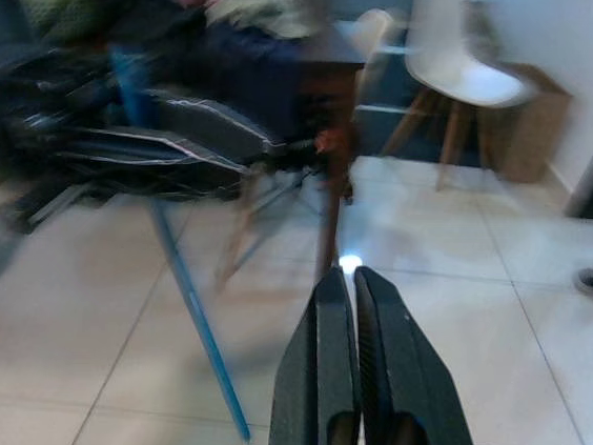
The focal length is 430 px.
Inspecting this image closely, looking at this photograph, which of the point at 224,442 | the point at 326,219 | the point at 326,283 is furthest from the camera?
the point at 326,219

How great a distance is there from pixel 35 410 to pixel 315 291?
41.05 inches

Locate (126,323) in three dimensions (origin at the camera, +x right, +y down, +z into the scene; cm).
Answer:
(-42.7, 25.4, 107.1)

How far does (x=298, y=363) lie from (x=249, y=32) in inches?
31.82

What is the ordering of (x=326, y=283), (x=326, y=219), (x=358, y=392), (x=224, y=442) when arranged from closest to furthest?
1. (x=358, y=392)
2. (x=326, y=283)
3. (x=224, y=442)
4. (x=326, y=219)

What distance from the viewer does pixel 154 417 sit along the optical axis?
2.925 feet

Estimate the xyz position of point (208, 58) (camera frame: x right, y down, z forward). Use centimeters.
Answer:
(-15.5, -29.0, 75.4)

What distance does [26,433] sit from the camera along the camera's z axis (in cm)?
85.8

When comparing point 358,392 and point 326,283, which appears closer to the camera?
point 358,392

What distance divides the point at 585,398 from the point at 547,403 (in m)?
0.097

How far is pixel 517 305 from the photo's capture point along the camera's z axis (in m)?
1.162

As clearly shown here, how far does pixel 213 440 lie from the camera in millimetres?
857

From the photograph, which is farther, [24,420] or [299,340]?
[24,420]

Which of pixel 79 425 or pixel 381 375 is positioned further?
pixel 79 425

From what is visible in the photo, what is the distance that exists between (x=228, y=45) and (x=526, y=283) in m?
1.058

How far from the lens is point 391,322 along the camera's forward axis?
84 millimetres

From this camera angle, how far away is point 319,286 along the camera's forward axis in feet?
0.307

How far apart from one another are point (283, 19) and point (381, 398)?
866 mm

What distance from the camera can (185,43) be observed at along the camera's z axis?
0.739 m

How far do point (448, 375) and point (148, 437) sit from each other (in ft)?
3.094

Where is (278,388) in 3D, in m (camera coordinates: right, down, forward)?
(-0.003, 0.030, 0.076)

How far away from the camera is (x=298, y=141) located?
3.182ft

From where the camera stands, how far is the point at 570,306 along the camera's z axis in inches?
45.81
